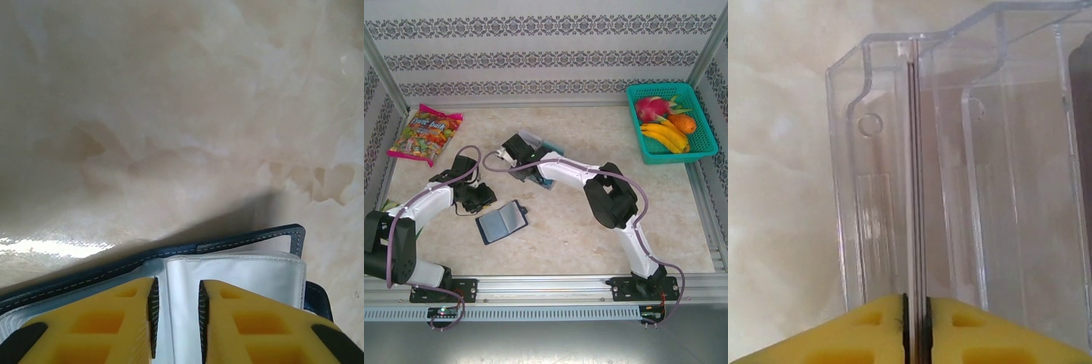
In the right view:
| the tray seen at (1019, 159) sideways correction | 4 cm to the right |
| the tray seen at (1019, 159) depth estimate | 15 cm |
